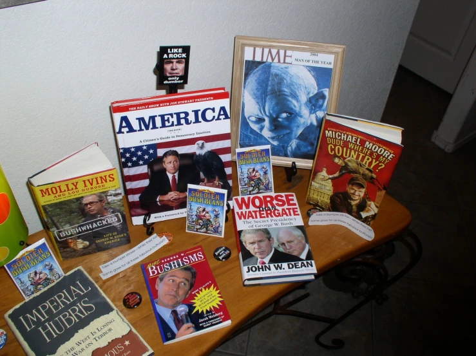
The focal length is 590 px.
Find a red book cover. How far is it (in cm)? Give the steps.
Position in the image: (353, 165)
Opposite edges: (336, 212), (370, 121)
Apparent size = sqrt((370 - 336)^2 + (212 - 121)^2) = 97 px
True size: about 20.2 cm
Distance from the camera = focal length * true size / apparent size = 590 * 20.2 / 97 = 122.9 cm
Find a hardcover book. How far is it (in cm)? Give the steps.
Position in the image: (172, 149)
Opposite edges: (131, 217), (211, 89)
Apparent size = sqrt((211 - 131)^2 + (217 - 89)^2) = 151 px
True size: about 31.4 cm
Distance from the camera = focal length * true size / apparent size = 590 * 31.4 / 151 = 122.7 cm
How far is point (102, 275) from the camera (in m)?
1.187
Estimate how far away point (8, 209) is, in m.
1.107
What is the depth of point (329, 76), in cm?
130.5
